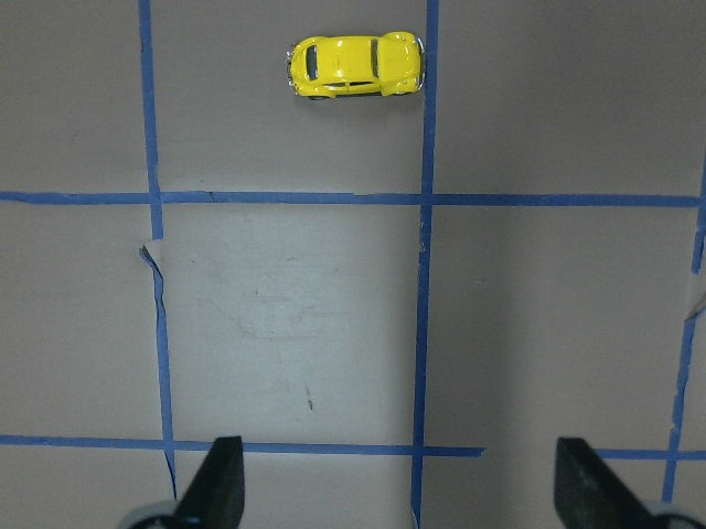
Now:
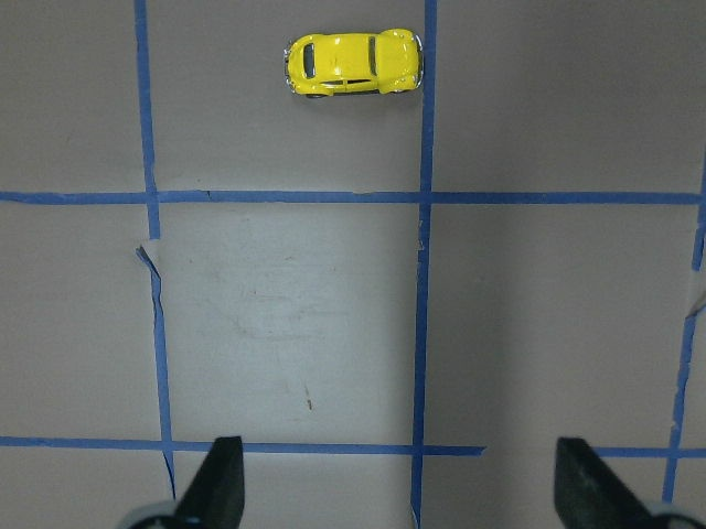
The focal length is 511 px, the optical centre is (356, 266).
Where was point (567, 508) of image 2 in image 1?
on the gripper
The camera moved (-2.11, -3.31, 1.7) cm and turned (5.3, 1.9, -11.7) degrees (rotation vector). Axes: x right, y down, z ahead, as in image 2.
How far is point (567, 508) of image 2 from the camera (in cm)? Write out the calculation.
Match in image 1: it moves with the camera, so can't triangulate
Depth ≈ 13.4 cm
